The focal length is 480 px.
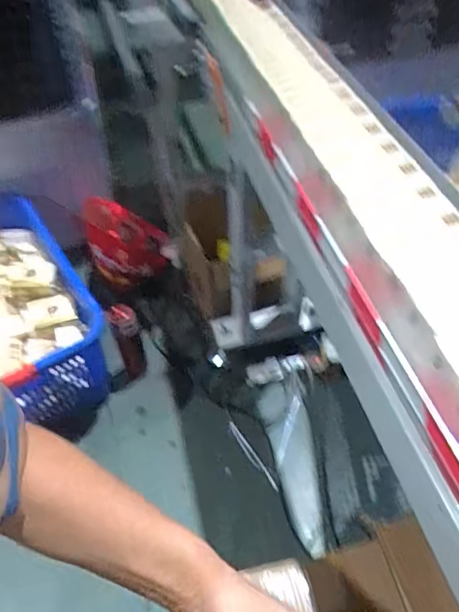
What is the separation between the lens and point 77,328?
1.341 meters

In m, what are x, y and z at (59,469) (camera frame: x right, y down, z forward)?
(-0.121, 0.116, 0.337)

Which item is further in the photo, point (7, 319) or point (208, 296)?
point (208, 296)

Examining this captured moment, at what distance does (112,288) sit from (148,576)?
1380 millimetres

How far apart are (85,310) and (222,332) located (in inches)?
15.79

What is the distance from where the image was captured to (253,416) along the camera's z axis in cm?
144.6

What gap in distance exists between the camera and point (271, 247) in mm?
1315

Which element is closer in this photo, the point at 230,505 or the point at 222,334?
the point at 230,505

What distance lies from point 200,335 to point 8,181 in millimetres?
738

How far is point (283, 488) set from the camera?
1270 mm

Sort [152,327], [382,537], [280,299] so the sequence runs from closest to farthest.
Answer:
[382,537] < [280,299] < [152,327]

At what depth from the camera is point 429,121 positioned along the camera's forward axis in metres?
1.063

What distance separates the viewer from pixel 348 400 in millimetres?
1392

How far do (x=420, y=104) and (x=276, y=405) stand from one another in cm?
88.7

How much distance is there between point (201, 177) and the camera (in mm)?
1327

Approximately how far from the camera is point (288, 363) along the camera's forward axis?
1462 mm

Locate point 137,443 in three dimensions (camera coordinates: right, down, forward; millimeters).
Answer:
(-264, 393, 1361)

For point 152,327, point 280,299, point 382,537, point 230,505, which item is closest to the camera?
point 382,537

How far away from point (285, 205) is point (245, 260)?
0.676 feet

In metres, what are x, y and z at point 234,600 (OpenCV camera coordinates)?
(0.003, 0.197, 0.317)

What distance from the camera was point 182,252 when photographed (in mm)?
1552

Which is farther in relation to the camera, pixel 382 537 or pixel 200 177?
pixel 200 177

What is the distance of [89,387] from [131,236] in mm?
488
